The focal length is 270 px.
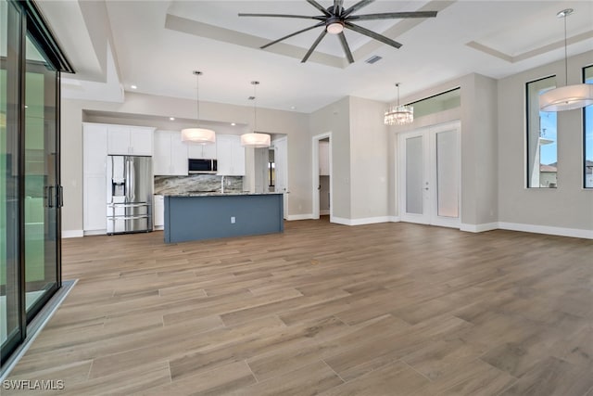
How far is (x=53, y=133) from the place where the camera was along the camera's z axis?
2559mm

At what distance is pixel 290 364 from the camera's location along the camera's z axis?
151cm

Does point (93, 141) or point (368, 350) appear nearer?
point (368, 350)

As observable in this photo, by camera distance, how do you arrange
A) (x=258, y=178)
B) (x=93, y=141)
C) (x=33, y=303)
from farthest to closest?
(x=258, y=178) > (x=93, y=141) > (x=33, y=303)

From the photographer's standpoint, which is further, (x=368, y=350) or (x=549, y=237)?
(x=549, y=237)

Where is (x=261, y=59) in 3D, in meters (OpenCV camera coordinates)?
(-0.62, -2.45, 4.86)

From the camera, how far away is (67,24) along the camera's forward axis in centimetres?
251

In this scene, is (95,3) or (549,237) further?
(549,237)

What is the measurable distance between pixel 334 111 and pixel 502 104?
3.76 meters

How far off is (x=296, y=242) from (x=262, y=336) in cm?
309

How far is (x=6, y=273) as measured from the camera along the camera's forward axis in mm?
1607

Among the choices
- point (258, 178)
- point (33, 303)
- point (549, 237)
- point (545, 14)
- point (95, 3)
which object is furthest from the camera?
point (258, 178)

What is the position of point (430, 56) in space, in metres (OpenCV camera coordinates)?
(2.35, -2.49, 4.81)

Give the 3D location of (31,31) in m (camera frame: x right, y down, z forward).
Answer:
(-2.07, -1.30, 2.14)

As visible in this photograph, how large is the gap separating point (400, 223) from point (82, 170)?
24.9 ft

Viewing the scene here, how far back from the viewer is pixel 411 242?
4711 millimetres

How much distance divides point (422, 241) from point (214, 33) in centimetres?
477

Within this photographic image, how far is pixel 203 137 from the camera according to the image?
5262 mm

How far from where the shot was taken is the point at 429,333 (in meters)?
1.81

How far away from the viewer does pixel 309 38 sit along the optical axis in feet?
15.0

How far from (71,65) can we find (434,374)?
4.52 m

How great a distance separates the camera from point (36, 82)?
88.0 inches

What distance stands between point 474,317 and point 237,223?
4394 mm
